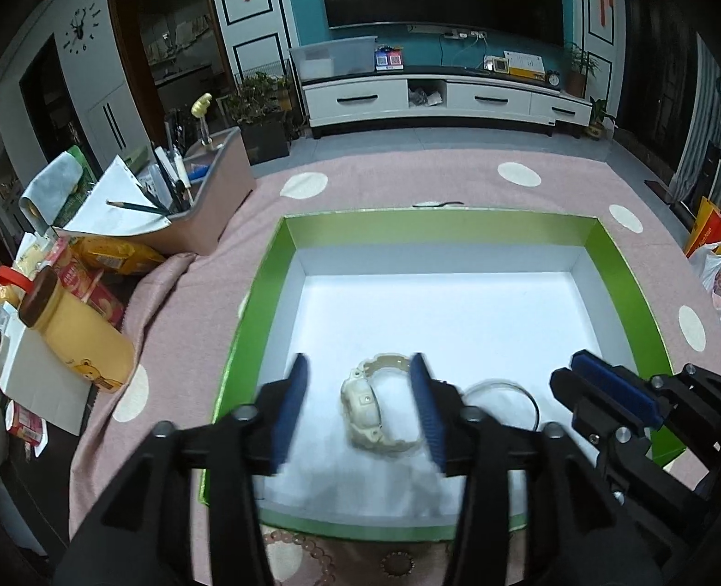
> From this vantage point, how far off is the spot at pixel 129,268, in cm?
26.7 cm.
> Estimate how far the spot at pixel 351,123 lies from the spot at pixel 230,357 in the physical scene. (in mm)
1764 mm.
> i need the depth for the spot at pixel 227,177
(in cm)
33.3 cm.
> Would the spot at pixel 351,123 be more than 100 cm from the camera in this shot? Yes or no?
Yes.
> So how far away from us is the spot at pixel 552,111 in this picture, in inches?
51.7 in.
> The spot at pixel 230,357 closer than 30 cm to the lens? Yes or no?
Yes.
